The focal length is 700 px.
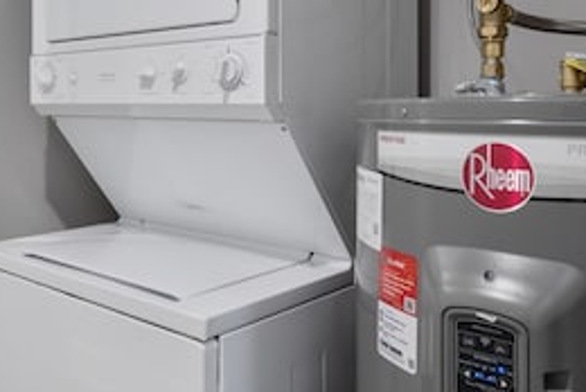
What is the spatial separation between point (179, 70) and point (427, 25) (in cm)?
77

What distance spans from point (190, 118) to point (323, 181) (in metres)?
0.29

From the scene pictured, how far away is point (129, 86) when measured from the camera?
1.44 metres

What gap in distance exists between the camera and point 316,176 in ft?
4.66

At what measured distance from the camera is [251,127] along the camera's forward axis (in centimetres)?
139

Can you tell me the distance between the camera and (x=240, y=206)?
62.3 inches

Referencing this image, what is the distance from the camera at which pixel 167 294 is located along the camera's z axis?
4.21ft

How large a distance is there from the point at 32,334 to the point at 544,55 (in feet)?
4.28

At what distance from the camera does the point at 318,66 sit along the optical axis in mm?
1378

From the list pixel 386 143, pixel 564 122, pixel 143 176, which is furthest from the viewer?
pixel 143 176

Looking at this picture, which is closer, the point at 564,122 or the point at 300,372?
the point at 564,122

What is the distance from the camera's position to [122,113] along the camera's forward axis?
1.51 metres

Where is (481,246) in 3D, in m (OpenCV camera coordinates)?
(0.23, 0.06, 0.97)

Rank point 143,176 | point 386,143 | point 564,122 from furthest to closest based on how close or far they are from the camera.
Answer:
1. point 143,176
2. point 386,143
3. point 564,122

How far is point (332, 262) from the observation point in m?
1.54

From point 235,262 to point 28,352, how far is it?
0.50 meters

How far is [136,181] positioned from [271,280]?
0.53 meters

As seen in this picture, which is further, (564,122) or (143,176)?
(143,176)

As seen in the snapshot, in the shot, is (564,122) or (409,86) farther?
(409,86)

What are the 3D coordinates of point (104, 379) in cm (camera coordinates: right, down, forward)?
(-36, 35, 134)

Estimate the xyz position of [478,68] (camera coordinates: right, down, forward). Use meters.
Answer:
(0.44, -0.32, 1.80)

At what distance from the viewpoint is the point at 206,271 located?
1455mm

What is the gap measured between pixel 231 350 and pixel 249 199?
416 millimetres
